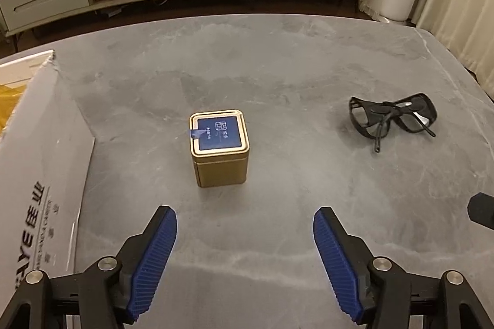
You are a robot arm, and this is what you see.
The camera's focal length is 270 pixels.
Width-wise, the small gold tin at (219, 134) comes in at 4.6cm.
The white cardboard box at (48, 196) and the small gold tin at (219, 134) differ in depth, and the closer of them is the white cardboard box.
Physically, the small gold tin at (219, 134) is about 6.6cm in length.
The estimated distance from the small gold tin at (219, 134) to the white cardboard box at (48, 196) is 14.7cm.
